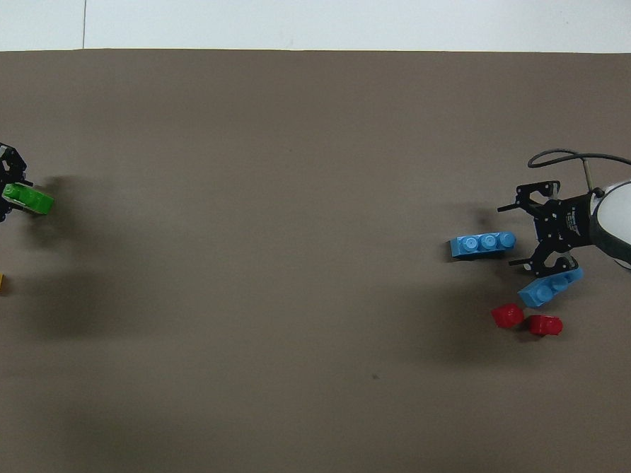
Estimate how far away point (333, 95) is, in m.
0.889
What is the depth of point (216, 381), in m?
0.835
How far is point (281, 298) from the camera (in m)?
0.849
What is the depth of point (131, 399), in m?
0.831
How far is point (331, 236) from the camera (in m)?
0.864
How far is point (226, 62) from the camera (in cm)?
89.4
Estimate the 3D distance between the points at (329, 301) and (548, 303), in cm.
38.0
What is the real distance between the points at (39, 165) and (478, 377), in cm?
86.3
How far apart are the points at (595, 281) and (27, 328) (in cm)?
99.6
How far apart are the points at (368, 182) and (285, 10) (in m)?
0.366
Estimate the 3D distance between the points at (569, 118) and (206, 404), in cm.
82.7
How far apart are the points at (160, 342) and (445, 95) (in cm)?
68.1
